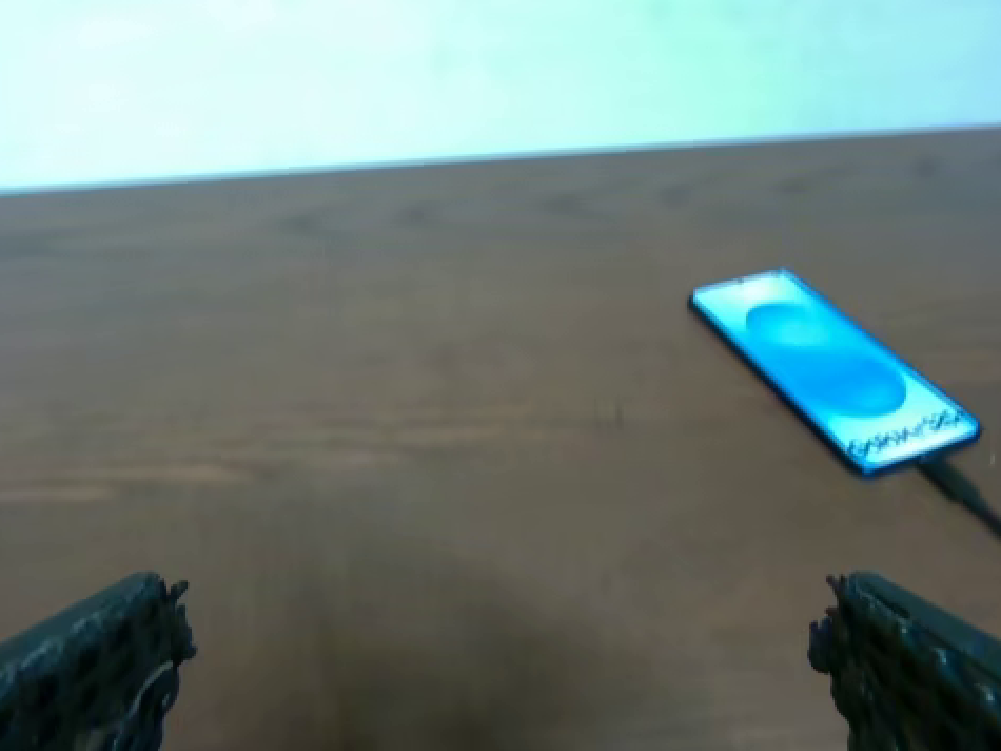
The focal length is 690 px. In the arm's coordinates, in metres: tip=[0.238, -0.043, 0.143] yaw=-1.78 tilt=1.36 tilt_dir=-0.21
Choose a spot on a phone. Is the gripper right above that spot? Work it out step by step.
Phone: pixel (881, 414)
Spot straight below the gripper: below the image
Error right in the image ≈ 0.193 m
Error up in the image ≈ 0.198 m
Image right, in the arm's axes = (cos(yaw), sin(yaw)) = (cos(-1.78), sin(-1.78)) = (-0.208, -0.978)
Image up, in the arm's axes = (-sin(yaw), cos(yaw)) = (0.978, -0.208)
Move = error right × image right + error up × image up = 0.193 × (-0.208, -0.978) + 0.198 × (0.978, -0.208) = (0.154, -0.230) m
Goal = tip + move = (0.238, -0.043) + (0.154, -0.230) = (0.392, -0.273) m
Distance to move = √(0.154² + (-0.230)²) = 0.277 m
Lined up (within 0.02 m)? 0.277 ≥ 0.02, so no
